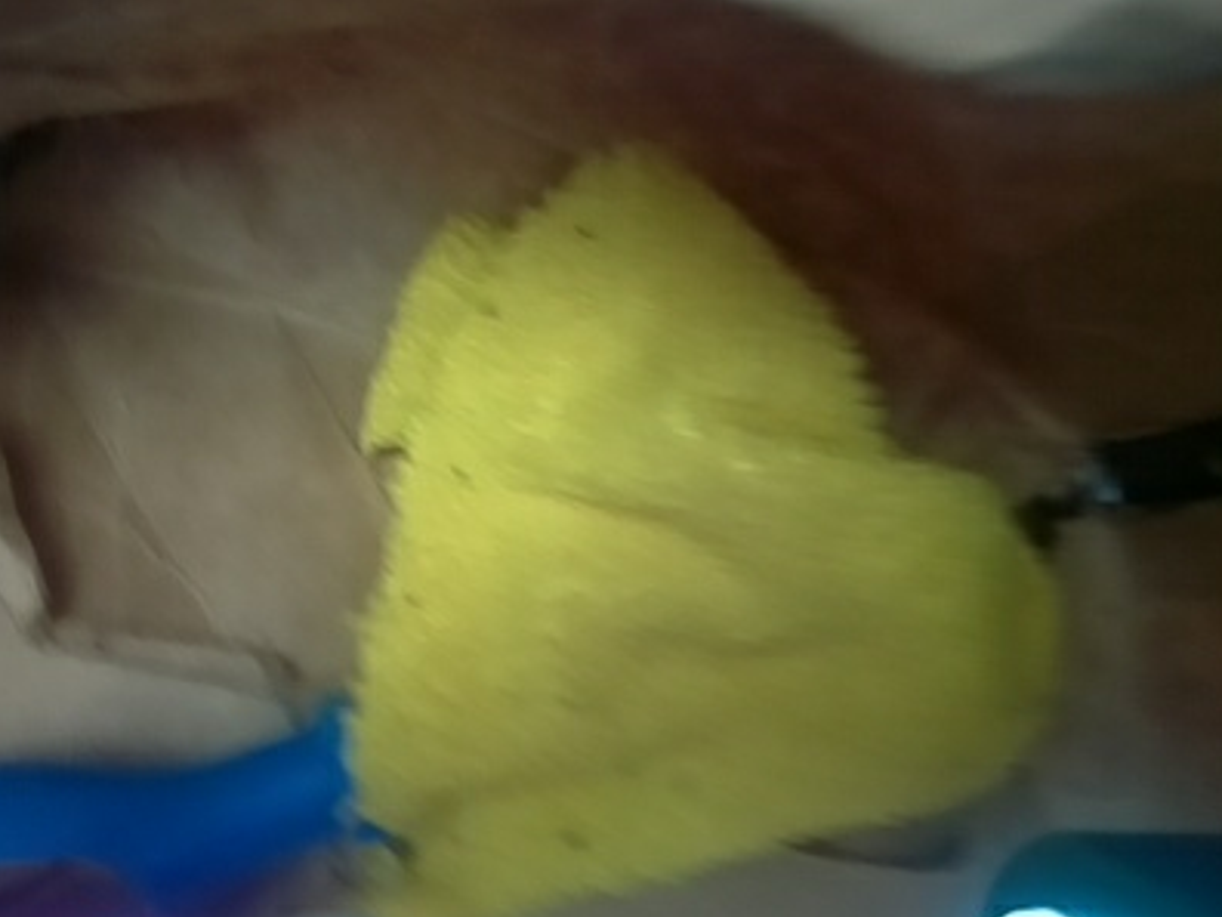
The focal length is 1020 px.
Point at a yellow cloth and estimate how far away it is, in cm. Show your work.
Location: (668, 578)
Endpoints: (565, 181), (740, 860)
Apparent span = √((740 - 565)² + (860 - 181)²) = 701 px
Physical span ≈ 7.7 cm
Distance = focal length · physical span / apparent span = 1020 · 7.7 / 701 = 11.2 cm
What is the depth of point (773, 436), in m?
0.096
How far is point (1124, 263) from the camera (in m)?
0.105
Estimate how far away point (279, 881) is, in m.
0.121
